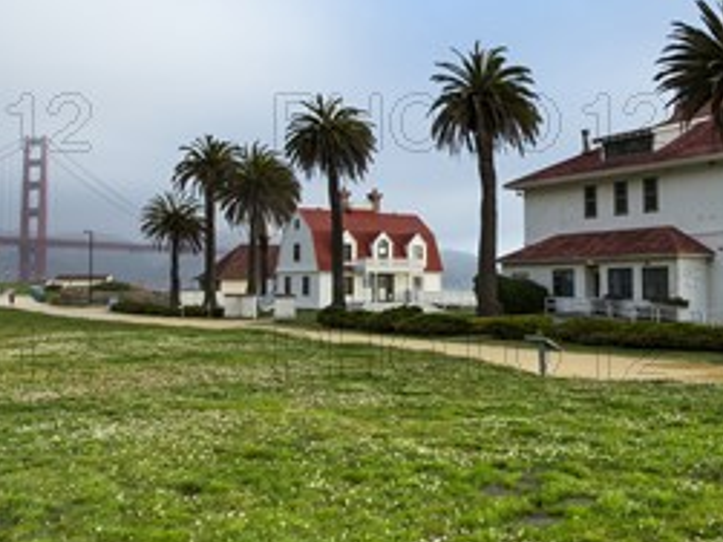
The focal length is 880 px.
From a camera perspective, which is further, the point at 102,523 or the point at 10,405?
the point at 10,405

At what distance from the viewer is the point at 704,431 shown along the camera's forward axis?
40.7 feet

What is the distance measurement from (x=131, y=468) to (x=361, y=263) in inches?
2455

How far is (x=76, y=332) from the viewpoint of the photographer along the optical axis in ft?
134

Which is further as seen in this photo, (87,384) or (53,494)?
(87,384)

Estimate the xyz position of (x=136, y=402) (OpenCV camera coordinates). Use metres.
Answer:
(-3.84, 2.30, 17.29)

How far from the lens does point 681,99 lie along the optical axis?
31261 millimetres

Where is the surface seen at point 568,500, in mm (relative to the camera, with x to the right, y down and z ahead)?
(2147, 2354, 8958)

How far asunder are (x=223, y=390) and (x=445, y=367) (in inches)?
253

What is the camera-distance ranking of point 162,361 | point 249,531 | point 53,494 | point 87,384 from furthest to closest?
point 162,361, point 87,384, point 53,494, point 249,531

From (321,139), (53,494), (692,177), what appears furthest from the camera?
(321,139)

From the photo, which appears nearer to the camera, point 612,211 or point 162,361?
point 162,361

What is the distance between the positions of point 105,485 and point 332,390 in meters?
8.42

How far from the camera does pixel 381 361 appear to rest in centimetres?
2510

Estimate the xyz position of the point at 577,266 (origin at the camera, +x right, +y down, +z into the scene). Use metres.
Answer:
(10.83, -0.17, 42.85)

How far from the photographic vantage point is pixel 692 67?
99.7ft

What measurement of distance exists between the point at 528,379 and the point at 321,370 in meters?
5.34

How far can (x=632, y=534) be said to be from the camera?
7.59m

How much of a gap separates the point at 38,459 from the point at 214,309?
50.2 meters

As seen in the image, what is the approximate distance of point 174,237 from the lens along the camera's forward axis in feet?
257

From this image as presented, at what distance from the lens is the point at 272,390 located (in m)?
18.6

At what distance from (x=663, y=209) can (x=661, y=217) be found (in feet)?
1.48

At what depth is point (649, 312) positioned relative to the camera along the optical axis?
38.1 m
